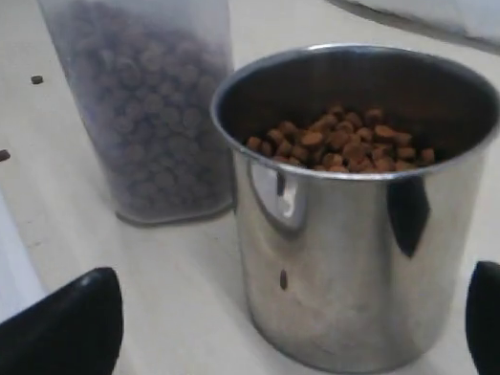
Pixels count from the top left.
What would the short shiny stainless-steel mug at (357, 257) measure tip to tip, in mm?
113 mm
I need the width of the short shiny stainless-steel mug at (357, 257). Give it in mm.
72 mm
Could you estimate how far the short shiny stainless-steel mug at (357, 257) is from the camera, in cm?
12.4 cm
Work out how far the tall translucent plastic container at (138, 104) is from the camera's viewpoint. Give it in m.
0.180 m
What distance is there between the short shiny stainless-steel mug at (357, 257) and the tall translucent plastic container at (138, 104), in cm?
10.6 cm
